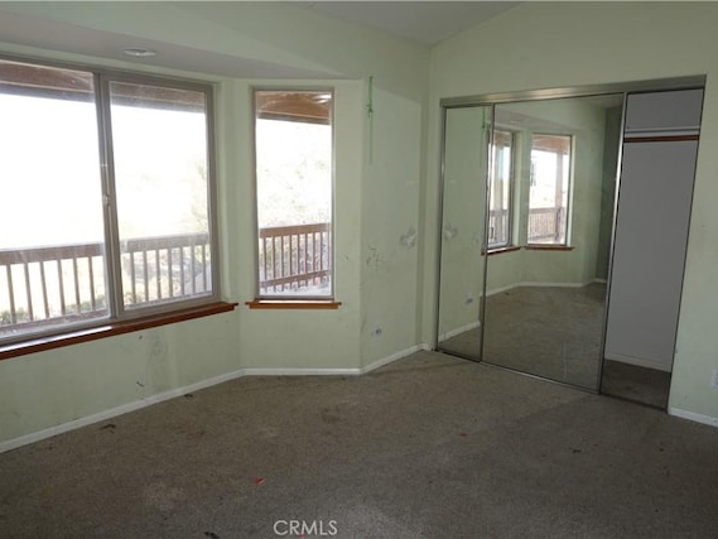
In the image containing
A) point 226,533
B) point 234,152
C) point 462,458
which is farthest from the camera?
point 234,152

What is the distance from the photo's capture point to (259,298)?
12.6ft

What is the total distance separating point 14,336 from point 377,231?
2367mm

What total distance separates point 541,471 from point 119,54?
3143 mm

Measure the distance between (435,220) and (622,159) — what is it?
143cm

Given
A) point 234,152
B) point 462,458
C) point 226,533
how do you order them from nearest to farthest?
point 226,533
point 462,458
point 234,152

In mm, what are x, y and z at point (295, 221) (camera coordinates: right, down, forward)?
(-460, -350, 3822)

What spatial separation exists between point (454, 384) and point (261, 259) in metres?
1.67

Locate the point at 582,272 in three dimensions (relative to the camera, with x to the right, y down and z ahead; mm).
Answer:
(1638, 18, 3846)

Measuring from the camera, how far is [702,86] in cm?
299

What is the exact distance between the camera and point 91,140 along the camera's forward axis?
306 cm

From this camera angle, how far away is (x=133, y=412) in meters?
3.26

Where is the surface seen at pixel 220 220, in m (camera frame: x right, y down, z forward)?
(-0.97, -0.34, 3.67)

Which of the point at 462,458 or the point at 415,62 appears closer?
the point at 462,458

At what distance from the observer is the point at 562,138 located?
12.4 feet

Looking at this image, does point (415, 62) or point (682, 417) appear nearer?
point (682, 417)

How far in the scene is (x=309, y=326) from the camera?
385 centimetres

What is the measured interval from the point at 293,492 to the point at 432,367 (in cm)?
186

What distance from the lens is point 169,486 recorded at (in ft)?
8.24

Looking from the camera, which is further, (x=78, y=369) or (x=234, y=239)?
(x=234, y=239)

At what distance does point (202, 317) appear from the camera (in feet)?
11.7

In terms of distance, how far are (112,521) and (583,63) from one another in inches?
144

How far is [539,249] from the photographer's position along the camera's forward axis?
4041 millimetres
